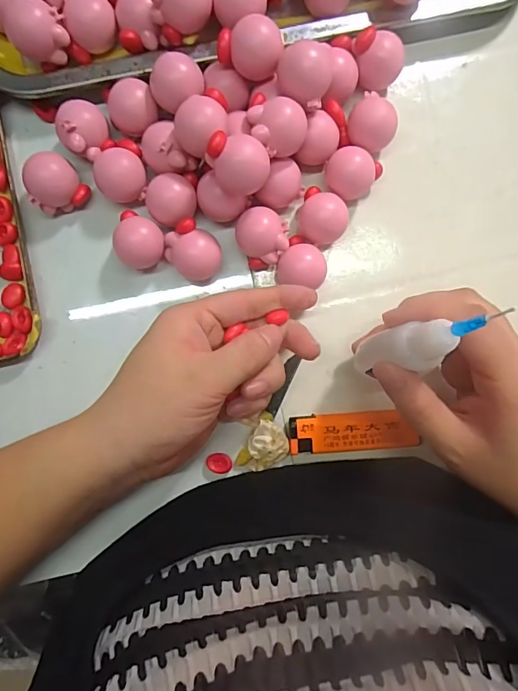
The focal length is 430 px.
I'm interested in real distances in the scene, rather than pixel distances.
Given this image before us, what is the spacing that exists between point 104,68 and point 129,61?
15 mm

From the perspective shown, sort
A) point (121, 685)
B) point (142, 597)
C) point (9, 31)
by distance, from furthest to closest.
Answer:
point (9, 31) → point (142, 597) → point (121, 685)

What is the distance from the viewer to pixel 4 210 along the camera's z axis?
258mm

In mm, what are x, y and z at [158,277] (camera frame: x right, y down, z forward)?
(-63, -42, 272)

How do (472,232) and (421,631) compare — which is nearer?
(421,631)

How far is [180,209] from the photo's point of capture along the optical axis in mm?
245

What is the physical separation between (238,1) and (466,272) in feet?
0.671

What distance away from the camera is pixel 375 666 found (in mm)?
183

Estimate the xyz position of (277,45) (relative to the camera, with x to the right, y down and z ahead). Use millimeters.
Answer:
(10, -159, 229)

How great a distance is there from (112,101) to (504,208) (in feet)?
0.820

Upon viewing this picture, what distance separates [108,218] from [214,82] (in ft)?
0.329

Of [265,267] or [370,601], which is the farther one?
[265,267]

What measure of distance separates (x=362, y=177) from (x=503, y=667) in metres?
0.247

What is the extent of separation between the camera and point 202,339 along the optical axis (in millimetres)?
222

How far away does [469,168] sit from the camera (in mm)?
281

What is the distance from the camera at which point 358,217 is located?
0.276 meters

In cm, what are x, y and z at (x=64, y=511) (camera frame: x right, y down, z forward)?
(-9.2, 7.8, 20.5)

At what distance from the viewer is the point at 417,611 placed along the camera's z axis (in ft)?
0.609

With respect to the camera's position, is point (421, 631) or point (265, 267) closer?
point (421, 631)

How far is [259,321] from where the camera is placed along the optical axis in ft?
0.813

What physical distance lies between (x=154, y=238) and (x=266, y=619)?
0.203 m

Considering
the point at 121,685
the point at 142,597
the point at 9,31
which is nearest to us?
the point at 121,685

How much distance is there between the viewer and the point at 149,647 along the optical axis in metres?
0.184
